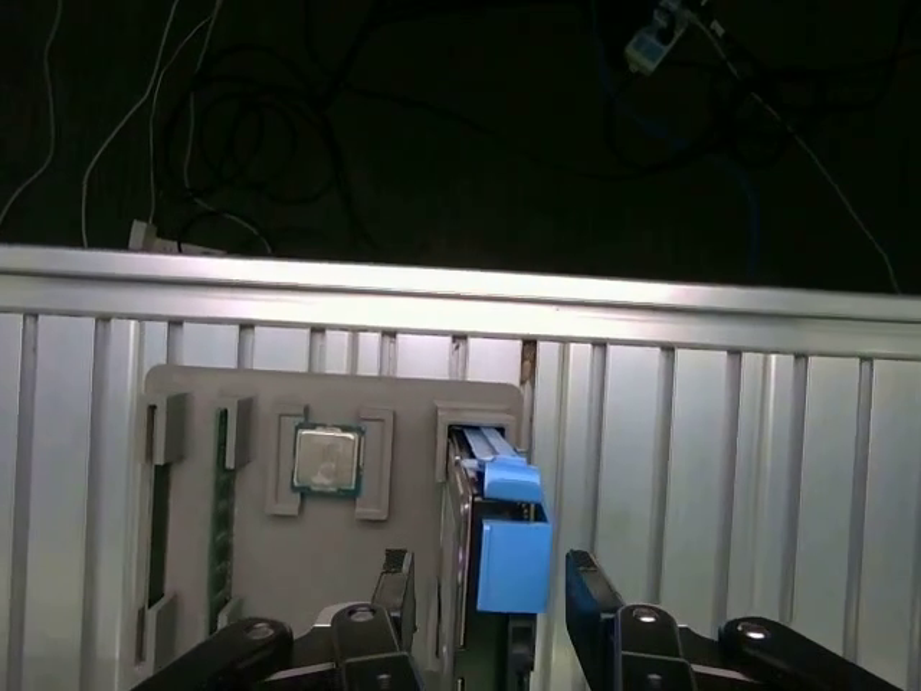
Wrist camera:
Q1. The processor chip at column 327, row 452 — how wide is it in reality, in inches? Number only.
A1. 1.3

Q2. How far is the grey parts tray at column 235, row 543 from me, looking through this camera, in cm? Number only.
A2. 30.8

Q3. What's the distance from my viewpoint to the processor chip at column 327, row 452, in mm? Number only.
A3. 298

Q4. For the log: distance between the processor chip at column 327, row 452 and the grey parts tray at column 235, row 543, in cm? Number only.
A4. 7.5

